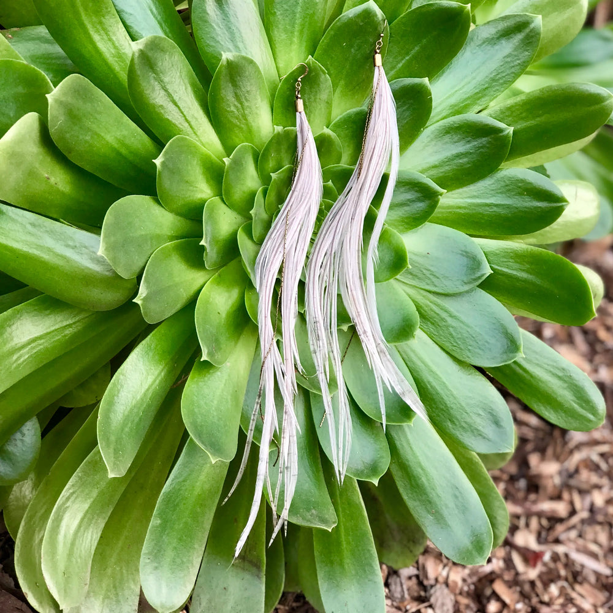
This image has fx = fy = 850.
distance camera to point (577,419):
299 millimetres.
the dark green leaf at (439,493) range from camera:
291 millimetres.
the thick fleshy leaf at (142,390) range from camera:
260 millimetres.
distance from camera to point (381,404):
280 millimetres.
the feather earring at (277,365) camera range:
278 millimetres.
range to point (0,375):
250 millimetres.
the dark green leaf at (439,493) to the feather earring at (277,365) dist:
72 millimetres.
